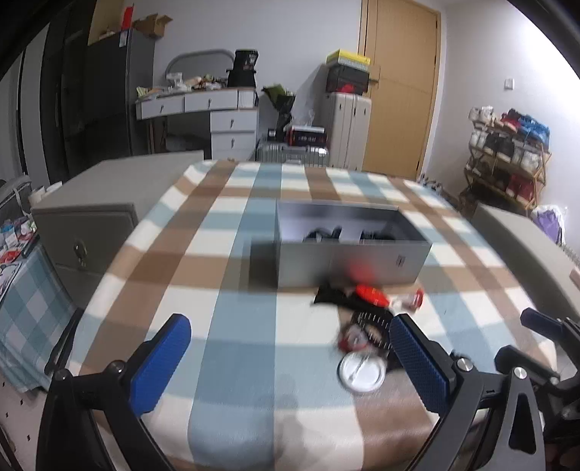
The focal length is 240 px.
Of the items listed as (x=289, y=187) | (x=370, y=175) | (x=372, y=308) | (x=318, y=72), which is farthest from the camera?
(x=318, y=72)

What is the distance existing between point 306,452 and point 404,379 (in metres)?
0.11

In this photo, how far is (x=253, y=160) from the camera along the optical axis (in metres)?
1.68

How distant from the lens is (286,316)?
0.22m

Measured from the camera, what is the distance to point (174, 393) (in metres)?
0.14

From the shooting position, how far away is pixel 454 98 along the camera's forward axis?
1573 mm

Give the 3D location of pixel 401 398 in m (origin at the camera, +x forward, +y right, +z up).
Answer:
(0.145, 0.095, -0.136)

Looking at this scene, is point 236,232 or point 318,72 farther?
point 318,72

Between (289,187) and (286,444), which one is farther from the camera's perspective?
(289,187)

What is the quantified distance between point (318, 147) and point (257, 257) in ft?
4.32

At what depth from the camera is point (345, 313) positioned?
22.9 centimetres

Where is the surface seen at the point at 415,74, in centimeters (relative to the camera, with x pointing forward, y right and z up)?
(166.9, 123.1, 162.6)

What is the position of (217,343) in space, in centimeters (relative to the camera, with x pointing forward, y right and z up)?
(18.6, -6.5, -9.6)

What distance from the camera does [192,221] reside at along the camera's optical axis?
0.36 metres

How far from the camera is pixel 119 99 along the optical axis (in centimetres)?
121.0

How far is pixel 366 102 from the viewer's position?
1.43 metres

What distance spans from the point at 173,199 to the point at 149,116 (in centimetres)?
153.1

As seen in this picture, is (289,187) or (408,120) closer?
(289,187)

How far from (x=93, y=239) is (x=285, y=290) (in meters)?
0.40

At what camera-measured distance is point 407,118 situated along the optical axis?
193.8 cm

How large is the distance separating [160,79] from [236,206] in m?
2.10

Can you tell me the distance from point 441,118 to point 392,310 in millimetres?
2544

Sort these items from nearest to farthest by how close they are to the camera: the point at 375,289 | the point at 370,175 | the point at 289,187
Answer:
the point at 375,289 < the point at 289,187 < the point at 370,175
